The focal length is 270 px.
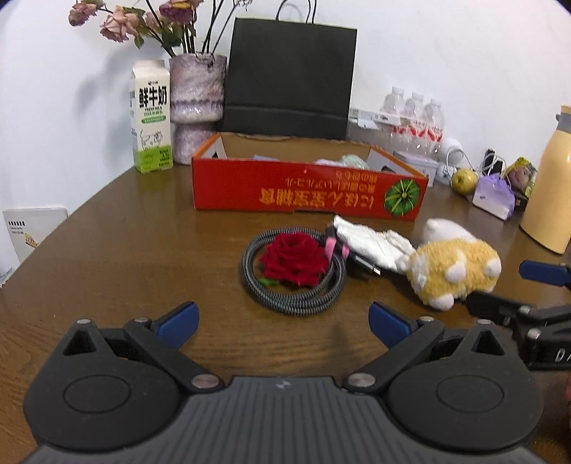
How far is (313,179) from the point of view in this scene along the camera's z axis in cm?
32.7

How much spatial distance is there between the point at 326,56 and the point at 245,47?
162mm

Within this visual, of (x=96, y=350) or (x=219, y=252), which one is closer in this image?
(x=96, y=350)

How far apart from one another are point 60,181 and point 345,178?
83.9 cm

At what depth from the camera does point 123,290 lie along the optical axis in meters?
0.197

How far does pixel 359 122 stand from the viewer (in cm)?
51.1

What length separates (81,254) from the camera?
23.1cm

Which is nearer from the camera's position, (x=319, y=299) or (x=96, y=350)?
(x=96, y=350)

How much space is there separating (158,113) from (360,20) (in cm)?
52.8

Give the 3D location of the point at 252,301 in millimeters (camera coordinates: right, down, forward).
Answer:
(-25, 50, 206)

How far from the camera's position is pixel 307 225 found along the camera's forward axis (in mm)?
329

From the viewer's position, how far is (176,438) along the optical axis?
0.124 ft

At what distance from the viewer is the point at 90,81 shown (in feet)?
1.579

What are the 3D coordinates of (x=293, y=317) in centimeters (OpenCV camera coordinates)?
(0.7, 6.0, 19.4)

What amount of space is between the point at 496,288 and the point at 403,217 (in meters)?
0.175

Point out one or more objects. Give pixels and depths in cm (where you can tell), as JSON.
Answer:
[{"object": "coiled braided cable", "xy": [292, 300]}, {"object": "yellow-and-white plush toy", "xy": [453, 267], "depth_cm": 18.6}, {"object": "red cardboard box", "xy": [307, 193], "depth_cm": 33.8}, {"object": "red rose", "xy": [294, 258], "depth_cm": 21.1}, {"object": "black paper bag", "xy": [288, 78], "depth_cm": 46.3}, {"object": "white cloth", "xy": [370, 242], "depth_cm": 23.7}]

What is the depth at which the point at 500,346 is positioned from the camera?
63mm

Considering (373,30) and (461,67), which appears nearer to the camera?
(373,30)
